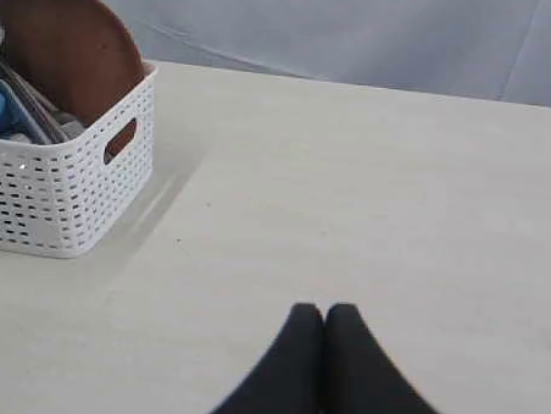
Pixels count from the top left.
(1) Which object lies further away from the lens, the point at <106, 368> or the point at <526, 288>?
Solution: the point at <526, 288>
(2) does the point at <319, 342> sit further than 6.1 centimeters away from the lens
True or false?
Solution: true
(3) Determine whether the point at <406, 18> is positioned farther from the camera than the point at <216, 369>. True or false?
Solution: true
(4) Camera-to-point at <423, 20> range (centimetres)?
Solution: approx. 74.8 centimeters
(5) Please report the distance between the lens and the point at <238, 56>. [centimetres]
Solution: approx. 80.2 centimeters
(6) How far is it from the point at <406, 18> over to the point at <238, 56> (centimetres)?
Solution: approx. 22.4 centimeters
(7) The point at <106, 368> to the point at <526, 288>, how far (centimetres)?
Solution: approx. 26.1 centimeters
